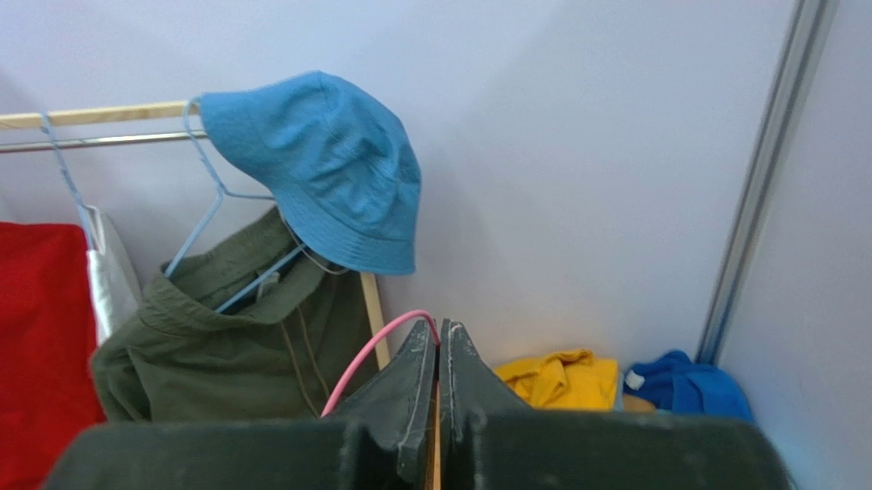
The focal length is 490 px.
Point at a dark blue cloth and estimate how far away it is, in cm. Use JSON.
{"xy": [686, 386], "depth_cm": 75.5}
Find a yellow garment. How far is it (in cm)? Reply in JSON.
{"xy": [564, 379], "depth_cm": 70.1}
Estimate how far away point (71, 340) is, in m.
0.763
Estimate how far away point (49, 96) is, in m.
0.657
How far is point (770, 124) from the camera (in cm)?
62.7
